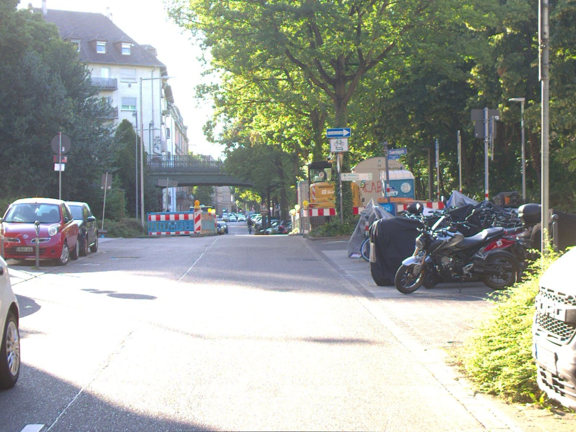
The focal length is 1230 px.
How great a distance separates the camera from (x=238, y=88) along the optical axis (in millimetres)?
54728

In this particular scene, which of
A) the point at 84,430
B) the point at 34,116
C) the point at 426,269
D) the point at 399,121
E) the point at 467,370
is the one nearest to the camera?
the point at 84,430

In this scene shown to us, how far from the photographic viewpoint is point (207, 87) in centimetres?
5530

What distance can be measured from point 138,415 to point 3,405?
1117 mm

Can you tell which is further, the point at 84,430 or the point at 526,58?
the point at 526,58

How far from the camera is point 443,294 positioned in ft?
61.6

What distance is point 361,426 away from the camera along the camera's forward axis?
8.23 m

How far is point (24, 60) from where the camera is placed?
56.6 metres

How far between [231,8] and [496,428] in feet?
105

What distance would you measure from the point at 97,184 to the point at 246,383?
52.3 meters

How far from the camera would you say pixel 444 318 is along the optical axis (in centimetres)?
1535

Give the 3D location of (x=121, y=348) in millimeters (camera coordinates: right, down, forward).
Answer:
(-1619, 1279, 12000)

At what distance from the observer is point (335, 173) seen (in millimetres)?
46736

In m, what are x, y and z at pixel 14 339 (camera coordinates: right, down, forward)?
(-2.10, 0.95, 9.48)

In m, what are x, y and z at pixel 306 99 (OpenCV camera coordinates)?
(0.80, -4.88, 52.09)

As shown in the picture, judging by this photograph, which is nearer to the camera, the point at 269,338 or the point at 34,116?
the point at 269,338

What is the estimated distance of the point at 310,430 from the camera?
808 cm

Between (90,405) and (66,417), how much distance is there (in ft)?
1.47

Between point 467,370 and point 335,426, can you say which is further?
point 467,370

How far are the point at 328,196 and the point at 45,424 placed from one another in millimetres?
38461

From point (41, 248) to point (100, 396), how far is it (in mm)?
19122

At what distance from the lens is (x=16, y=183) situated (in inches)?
2184

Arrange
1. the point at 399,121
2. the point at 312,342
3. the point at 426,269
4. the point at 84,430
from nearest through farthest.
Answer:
the point at 84,430, the point at 312,342, the point at 426,269, the point at 399,121
